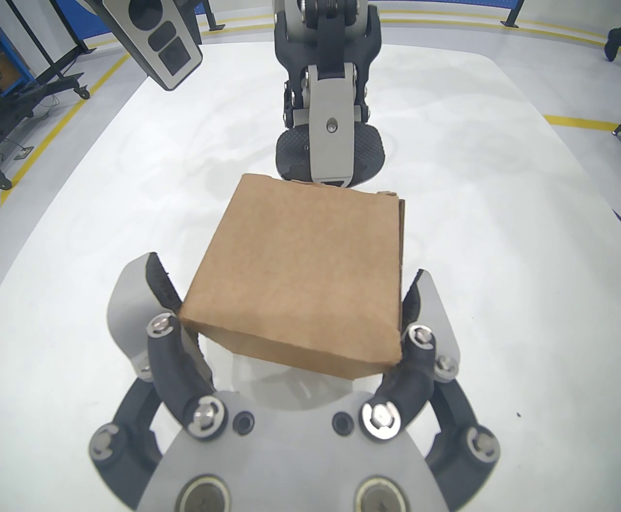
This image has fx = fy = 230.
Quick one: how much further out is the spot at (242, 8) than the spot at (436, 238)? Roughly is fine.
1928 millimetres

When you look at this photo, can you tell me which of the two, the carton at (301, 277) or the spot at (64, 166), is positioned farther away from the camera that took it?
The spot at (64, 166)

Which is closer to the camera if you compare the spot at (332, 139) and the spot at (211, 174)?
The spot at (332, 139)

Could you tell me how far apart the carton at (301, 277) and the spot at (64, 166) really are? Roughly is fine.
1919 millimetres

Compute the depth of the spot at (215, 189) in camera coordinates. Roughly is fine.
227 millimetres

What depth would a depth sensor at the camera report for the spot at (107, 43)? Roughly is fine.
2286 millimetres

